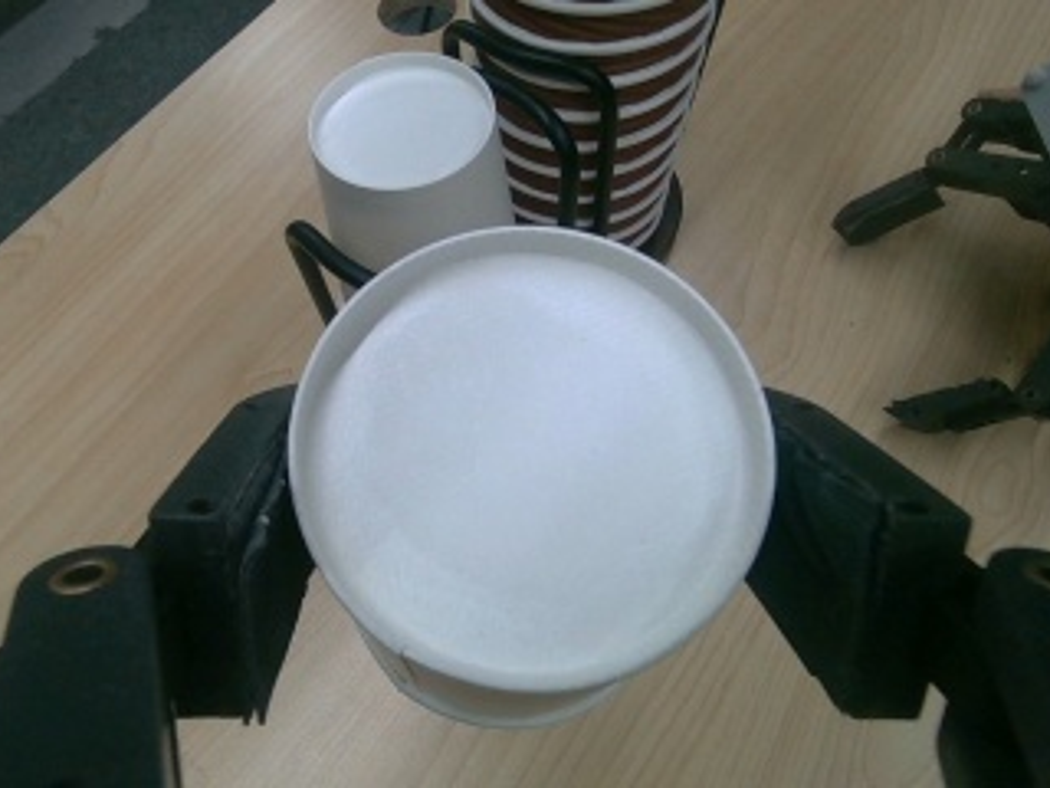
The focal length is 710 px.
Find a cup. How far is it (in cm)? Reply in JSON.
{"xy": [401, 126], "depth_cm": 19.9}
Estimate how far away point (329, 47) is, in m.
0.428
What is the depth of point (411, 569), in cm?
7.7
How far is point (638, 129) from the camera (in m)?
0.259
